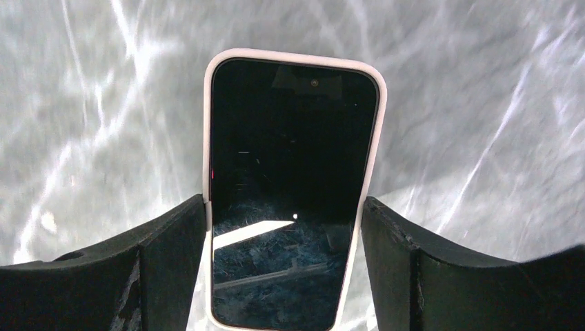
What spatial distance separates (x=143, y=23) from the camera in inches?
4.77

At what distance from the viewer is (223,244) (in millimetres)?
149

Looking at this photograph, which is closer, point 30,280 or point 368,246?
point 30,280

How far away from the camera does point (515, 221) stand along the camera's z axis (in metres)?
0.166

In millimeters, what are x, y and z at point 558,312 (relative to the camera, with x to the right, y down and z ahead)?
(35, 20, 40)

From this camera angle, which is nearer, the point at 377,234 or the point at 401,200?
the point at 377,234

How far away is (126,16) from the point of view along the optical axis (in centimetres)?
12.0

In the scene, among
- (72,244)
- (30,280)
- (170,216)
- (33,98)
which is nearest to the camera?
(30,280)

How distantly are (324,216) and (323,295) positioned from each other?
4.8 cm

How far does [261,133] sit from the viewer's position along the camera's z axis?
131 millimetres

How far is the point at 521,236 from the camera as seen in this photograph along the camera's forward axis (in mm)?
171

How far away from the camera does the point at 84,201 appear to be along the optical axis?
0.493 ft

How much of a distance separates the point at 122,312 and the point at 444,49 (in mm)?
149

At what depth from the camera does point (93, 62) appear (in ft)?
0.412

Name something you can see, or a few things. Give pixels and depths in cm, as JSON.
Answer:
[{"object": "white case", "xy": [293, 179], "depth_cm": 13.9}]

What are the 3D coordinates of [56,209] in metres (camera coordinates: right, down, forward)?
(-0.123, 0.023, 0.151)

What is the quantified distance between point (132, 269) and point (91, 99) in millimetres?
92

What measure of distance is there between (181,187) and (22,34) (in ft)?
0.290
